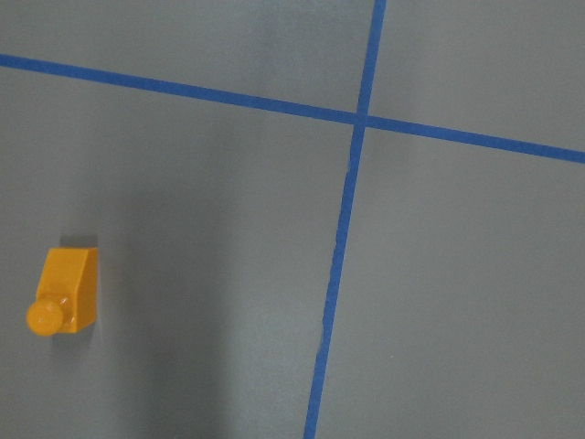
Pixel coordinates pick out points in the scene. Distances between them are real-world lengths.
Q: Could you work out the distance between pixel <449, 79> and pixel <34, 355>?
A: From pixel <449, 79> to pixel <34, 355> it is 42.9 centimetres.
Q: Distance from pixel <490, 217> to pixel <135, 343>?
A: A string stretched from pixel <135, 343> to pixel <490, 217> would measure 32.8 centimetres.
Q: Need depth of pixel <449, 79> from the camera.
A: The depth of pixel <449, 79> is 37.0 centimetres.
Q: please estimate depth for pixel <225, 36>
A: Pixel <225, 36> lies at roughly 36.1 centimetres from the camera.
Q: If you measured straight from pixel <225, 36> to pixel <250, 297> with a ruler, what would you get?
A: Measured point to point, pixel <225, 36> and pixel <250, 297> are 22.6 centimetres apart.
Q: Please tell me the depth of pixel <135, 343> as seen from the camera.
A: In this image, the depth of pixel <135, 343> is roughly 36.2 centimetres.
